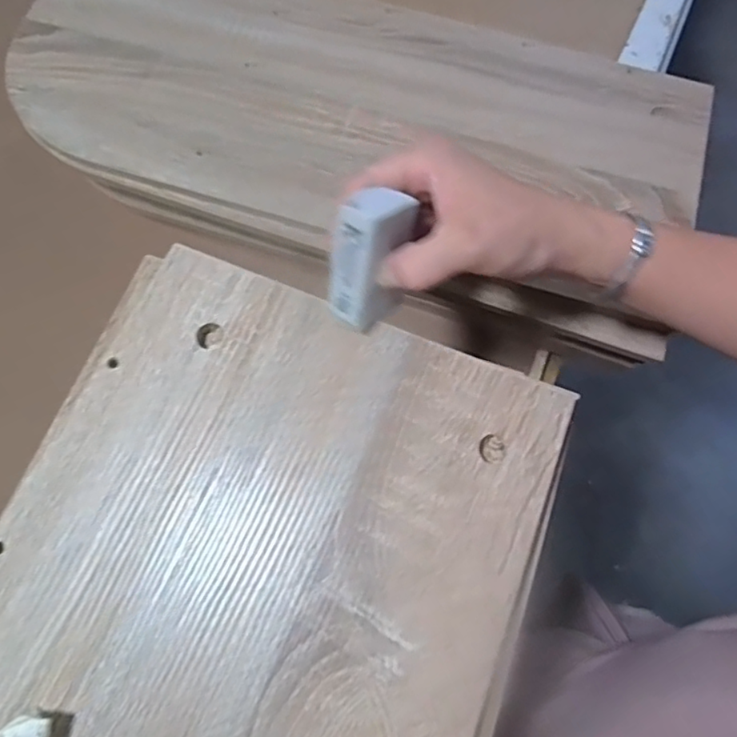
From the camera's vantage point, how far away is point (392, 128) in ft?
1.567

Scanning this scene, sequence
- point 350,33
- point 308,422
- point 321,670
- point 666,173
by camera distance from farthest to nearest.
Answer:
1. point 350,33
2. point 666,173
3. point 308,422
4. point 321,670

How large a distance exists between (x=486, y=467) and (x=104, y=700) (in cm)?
19.4

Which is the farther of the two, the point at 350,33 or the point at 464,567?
the point at 350,33

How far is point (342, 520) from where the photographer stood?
0.299m

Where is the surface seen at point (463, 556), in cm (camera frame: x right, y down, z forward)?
(4.6, 8.8, 29.0)

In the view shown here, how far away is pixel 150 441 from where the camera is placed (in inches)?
12.33

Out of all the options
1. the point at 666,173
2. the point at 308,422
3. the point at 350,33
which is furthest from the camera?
the point at 350,33

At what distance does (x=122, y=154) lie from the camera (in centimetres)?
48.4

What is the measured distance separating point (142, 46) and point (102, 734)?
0.500 m

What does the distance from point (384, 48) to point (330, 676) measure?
1.545ft

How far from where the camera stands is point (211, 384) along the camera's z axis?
31.9 cm

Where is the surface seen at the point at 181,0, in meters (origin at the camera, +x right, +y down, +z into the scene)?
(-0.168, -0.332, 0.524)

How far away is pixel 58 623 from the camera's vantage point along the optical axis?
0.292m

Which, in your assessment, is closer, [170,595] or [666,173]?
[170,595]

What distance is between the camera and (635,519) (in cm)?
152.6

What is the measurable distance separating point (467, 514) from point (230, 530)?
0.370 feet

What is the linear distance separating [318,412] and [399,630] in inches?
4.23

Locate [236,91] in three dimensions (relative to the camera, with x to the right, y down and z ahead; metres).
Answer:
(-0.111, -0.235, 0.496)

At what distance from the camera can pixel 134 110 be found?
0.495m

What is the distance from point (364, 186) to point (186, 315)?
119mm

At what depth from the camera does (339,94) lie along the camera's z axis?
19.35 inches

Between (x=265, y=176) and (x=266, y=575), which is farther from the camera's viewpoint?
(x=265, y=176)
